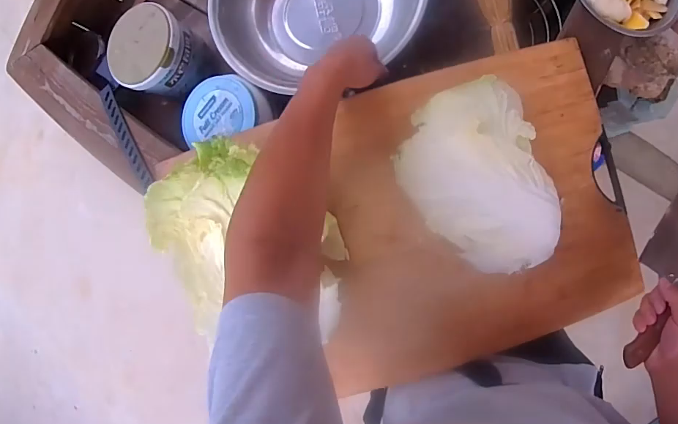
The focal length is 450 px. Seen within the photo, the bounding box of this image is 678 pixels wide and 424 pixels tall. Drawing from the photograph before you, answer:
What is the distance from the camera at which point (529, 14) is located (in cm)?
65.1

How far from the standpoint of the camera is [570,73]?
0.498 meters

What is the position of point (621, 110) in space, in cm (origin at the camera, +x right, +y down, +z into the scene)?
(74.1, -26.6, 100.6)

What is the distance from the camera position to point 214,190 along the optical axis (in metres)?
0.486

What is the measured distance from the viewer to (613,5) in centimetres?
45.5

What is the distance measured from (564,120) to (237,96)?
44.9 centimetres

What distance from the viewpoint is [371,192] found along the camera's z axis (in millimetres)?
550

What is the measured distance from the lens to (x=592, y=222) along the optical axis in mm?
512

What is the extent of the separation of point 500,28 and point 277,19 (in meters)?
0.399

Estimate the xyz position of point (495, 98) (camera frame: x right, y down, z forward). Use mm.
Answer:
(172, -127, 470)

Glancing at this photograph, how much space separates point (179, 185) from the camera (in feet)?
1.579

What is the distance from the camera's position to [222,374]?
0.885 ft

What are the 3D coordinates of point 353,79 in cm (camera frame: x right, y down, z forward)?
(1.2, -14.5, 48.7)

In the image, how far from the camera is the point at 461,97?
0.484 m

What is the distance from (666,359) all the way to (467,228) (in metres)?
0.285

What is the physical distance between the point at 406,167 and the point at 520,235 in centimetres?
15.1
